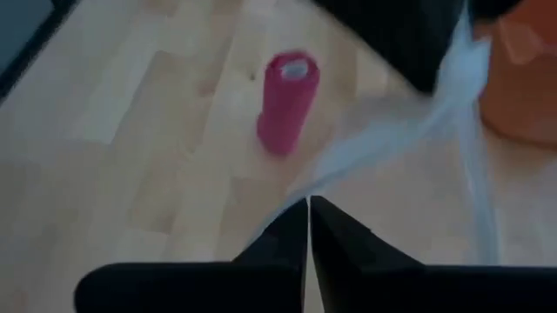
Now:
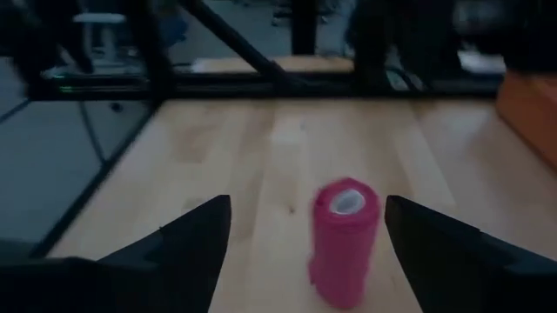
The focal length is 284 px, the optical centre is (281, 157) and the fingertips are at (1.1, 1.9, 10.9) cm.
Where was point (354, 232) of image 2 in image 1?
[296, 94]
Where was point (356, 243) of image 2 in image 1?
[296, 103]
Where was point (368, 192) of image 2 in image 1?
[311, 64]
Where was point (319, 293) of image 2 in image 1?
[262, 142]
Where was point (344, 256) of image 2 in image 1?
[285, 112]
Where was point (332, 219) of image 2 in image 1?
[281, 81]
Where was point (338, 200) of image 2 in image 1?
[288, 67]
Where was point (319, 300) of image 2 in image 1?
[261, 148]
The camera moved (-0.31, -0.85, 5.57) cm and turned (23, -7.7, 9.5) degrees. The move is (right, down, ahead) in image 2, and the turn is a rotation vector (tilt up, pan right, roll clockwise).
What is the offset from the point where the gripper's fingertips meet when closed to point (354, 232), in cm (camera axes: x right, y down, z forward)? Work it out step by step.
Same point in image 1: (296, 94)
Lens distortion: small
With the camera's turn undone = (296, 94) rotated by (-23, 7.7, -9.5) degrees = (334, 204)
Shift in y = 204 - 232 = -28 px
Pixels from centre = 204 - 157 = 47 px
Depth = (focal length × move down - pixels from centre × move ahead) / shift = (284 × (-0.85) - 47 × 5.57) / (-28) = (-241.4 - 261.79) / (-28) = -503.19 / (-28) = 18.0 cm
Right of the camera = (x - centre x) × depth / focal length = (354 - 281) × 18.0 / 284 = 4.6 cm
Down from the camera = (y - centre y) × depth / focal length = (232 - 157) × 18.0 / 284 = 4.8 cm
Offset = (right, down, depth) - fingertips = (4.6, 4.8, 18.0) - (1.1, 1.9, 10.9) = (3.5, 2.9, 7.1) cm
Between the fingers? no
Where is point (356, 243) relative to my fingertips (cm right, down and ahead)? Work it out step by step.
Same point in image 1: (296, 103)
Lens distortion: small
With the camera's turn undone = (296, 103) rotated by (-23, 7.7, -9.5) degrees = (336, 213)
Shift in y = 213 - 243 = -30 px
Pixels from centre = 213 - 157 = 56 px
Depth = (focal length × move down - pixels from centre × move ahead) / shift = (284 × (-0.85) - 56 × 5.57) / (-30) = (-241.4 - 311.92) / (-30) = -553.32 / (-30) = 18.4 cm
Right of the camera = (x - centre x) × depth / focal length = (356 - 281) × 18.4 / 284 = 4.9 cm
Down from the camera = (y - centre y) × depth / focal length = (243 - 157) × 18.4 / 284 = 5.6 cm
Offset = (right, down, depth) - fingertips = (4.9, 5.6, 18.4) - (1.1, 1.9, 10.9) = (3.8, 3.7, 7.5) cm
Between the fingers? no
